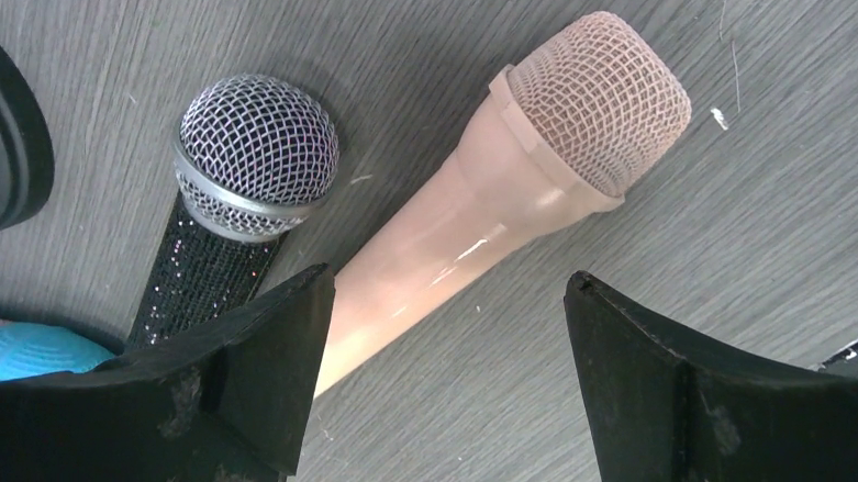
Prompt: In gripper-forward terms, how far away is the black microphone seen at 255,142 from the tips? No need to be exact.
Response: 24 millimetres

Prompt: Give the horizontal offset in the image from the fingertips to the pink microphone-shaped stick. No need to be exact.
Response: 32 millimetres to the right

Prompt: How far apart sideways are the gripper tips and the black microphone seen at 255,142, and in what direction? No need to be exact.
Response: 55 millimetres to the left

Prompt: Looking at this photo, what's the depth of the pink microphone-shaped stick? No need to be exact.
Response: 110 millimetres

